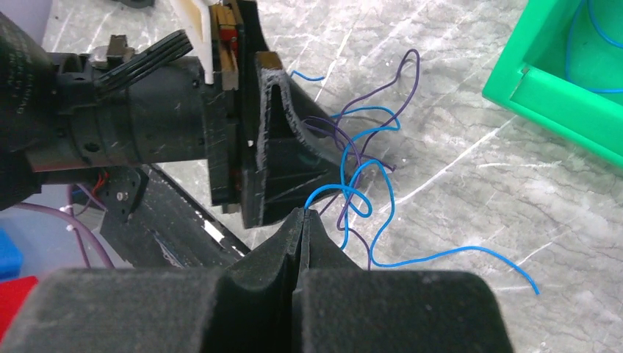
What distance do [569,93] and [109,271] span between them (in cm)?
19.8

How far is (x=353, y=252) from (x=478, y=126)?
133mm

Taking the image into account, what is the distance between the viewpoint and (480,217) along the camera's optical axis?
8.49 inches

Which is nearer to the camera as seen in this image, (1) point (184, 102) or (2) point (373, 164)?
(1) point (184, 102)

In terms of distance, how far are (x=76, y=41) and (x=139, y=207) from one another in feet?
0.921

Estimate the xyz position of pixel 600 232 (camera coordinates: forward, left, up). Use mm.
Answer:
(186, -167, -34)

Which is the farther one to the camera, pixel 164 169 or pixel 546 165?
pixel 164 169

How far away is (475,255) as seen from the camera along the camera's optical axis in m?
0.217

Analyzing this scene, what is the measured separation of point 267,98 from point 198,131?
0.157 feet

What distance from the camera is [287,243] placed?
98 mm

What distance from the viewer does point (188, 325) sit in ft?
0.097

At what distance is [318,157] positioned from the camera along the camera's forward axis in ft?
0.606

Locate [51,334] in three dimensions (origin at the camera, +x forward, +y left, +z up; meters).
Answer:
(0.029, 0.025, -0.015)

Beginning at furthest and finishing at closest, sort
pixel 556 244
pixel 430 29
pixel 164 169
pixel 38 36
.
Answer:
1. pixel 38 36
2. pixel 164 169
3. pixel 430 29
4. pixel 556 244

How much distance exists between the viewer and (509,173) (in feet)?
0.682

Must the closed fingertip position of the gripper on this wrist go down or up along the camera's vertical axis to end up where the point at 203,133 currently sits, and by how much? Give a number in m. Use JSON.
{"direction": "up", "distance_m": 0.040}

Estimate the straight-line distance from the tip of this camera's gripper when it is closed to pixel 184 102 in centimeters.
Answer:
7.9

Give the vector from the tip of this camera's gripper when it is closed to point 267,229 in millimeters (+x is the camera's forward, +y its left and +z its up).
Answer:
(150, 41, -33)

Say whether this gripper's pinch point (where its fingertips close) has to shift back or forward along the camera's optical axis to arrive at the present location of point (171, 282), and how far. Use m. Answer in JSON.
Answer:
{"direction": "back", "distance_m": 0.117}

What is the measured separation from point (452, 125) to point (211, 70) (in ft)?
0.548

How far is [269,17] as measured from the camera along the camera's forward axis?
29.8 cm

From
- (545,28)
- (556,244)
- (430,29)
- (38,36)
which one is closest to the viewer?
(545,28)

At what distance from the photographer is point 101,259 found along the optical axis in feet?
1.385

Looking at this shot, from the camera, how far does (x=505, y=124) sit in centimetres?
20.9

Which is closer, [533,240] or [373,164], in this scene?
[533,240]

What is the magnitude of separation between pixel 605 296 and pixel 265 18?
0.329 m

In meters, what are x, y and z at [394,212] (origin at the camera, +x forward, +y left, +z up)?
(0.243, -0.059, -0.029)
